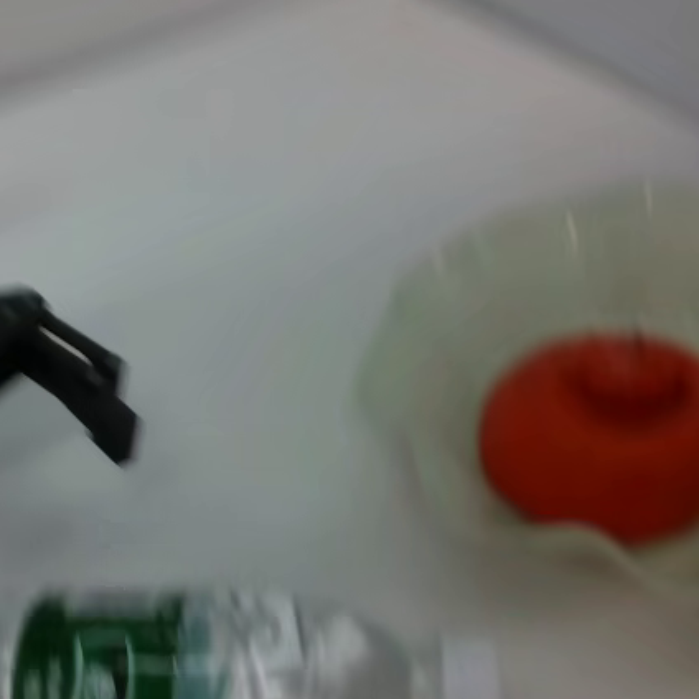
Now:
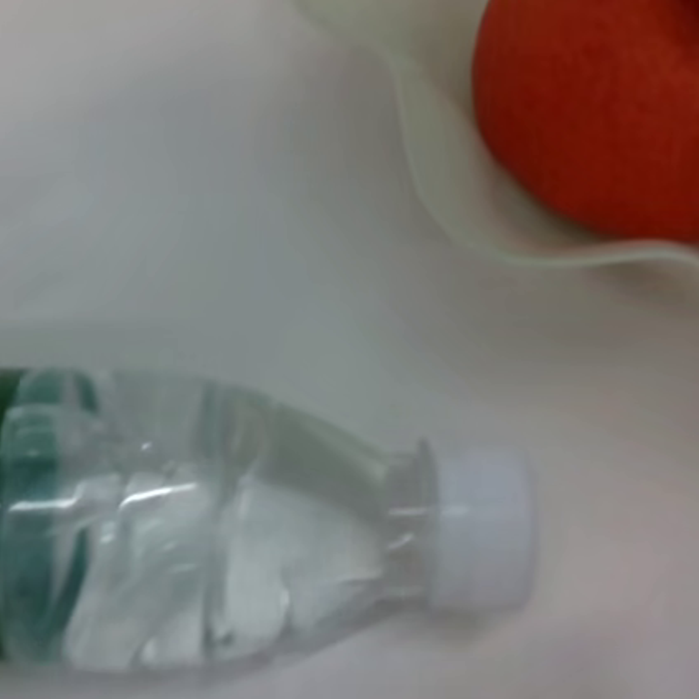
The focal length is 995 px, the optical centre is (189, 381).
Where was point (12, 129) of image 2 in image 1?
[190, 473]
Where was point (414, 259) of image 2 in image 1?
[449, 554]
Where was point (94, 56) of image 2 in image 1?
[243, 431]
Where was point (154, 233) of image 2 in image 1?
[278, 535]
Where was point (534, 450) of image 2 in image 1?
[531, 676]
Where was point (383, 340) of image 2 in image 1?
[429, 603]
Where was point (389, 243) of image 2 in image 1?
[433, 543]
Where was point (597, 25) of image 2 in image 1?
[538, 409]
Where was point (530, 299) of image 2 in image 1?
[527, 580]
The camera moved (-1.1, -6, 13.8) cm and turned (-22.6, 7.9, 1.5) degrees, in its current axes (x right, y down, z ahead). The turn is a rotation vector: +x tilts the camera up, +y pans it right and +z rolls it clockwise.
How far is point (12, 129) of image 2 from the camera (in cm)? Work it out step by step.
In image 1: (190, 473)
Lens distortion: small
Without the rotation = (190, 473) rotated by (22.6, -7.9, -1.5) degrees = (44, 71)
Shift in y = 71 - 129 = -58 px
Pixels from centre = 71 - 381 = -310 px
Depth = (focal length · move down - pixels from centre · move ahead) / shift = (995 · (-6) - (-310) · 13.8) / (-58) = (-5970 - (-4278)) / (-58) = -1692 / (-58) = 29.2 cm
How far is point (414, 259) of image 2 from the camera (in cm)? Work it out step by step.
In image 1: (449, 554)
Lens distortion: small
Without the rotation = (449, 554) rotated by (22.6, -7.9, -1.5) degrees = (306, 151)
Shift in x = 306 - 414 = -108 px
Pixels from centre = 306 - 189 = 117 px
Depth = (focal length · move right - pixels from centre · move ahead) / shift = (995 · (-1.1) - 117 · 13.8) / (-108) = (-1094.5 - 1614.6) / (-108) = -2709.1 / (-108) = 25.1 cm
